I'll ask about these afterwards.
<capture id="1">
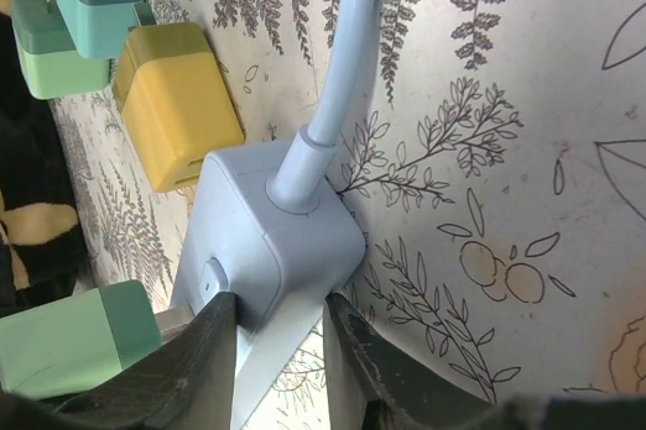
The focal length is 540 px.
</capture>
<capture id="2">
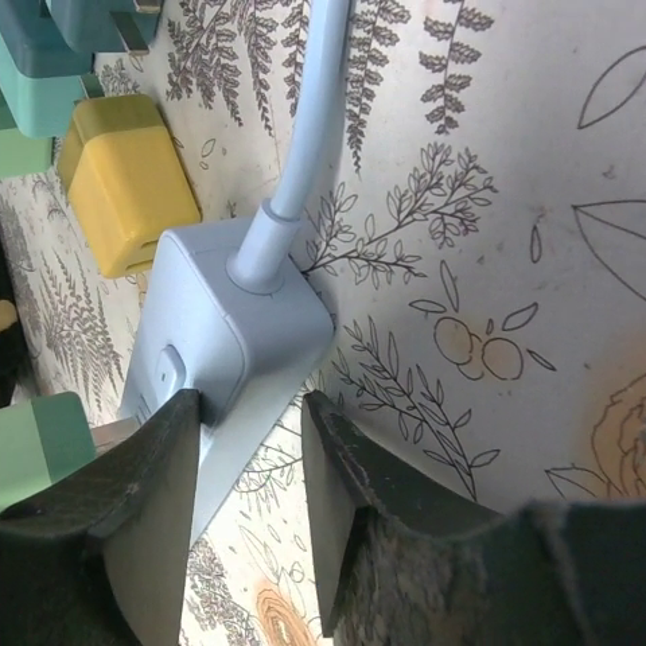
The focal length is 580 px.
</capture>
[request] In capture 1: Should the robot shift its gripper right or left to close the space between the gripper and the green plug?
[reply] Left.
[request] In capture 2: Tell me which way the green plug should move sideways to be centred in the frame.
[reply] Right.
